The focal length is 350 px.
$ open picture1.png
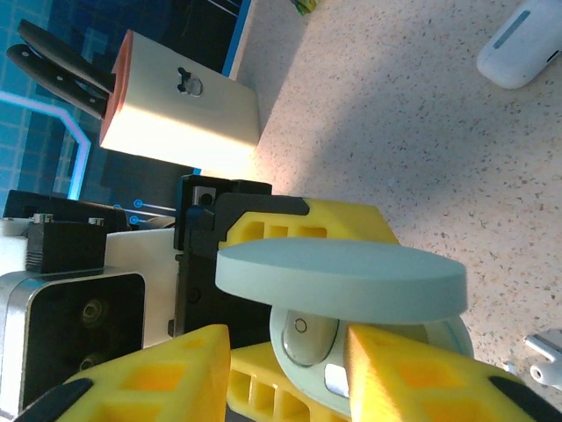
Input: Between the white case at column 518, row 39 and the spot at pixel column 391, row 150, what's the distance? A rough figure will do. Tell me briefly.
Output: Somewhere around 13cm.
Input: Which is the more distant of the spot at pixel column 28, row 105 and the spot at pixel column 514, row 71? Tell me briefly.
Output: the spot at pixel column 28, row 105
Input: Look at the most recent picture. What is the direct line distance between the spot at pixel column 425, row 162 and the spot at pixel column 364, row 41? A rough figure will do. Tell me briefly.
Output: 17cm or so.
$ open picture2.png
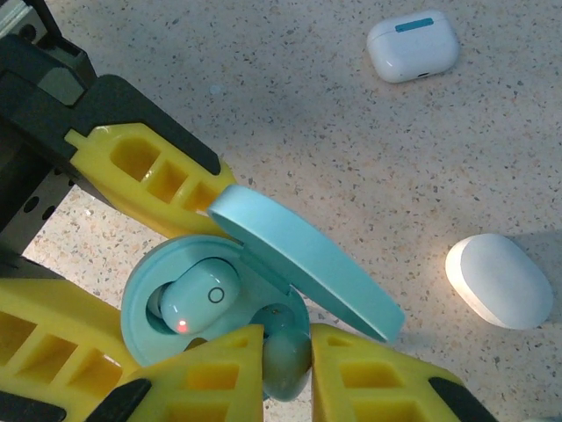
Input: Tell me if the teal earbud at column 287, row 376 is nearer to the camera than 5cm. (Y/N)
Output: N
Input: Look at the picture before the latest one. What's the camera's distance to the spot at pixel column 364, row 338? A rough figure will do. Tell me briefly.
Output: Around 8cm.
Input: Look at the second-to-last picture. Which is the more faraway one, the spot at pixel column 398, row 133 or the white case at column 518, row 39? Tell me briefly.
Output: The spot at pixel column 398, row 133, it's more distant.
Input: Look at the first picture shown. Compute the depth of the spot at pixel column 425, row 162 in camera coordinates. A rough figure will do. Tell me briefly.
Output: It's 30cm away.
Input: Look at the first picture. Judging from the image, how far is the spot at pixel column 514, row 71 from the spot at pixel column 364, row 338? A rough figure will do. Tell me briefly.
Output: Around 25cm, point to point.
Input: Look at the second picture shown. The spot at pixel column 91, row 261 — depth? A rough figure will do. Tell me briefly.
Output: I'd estimate 22cm.
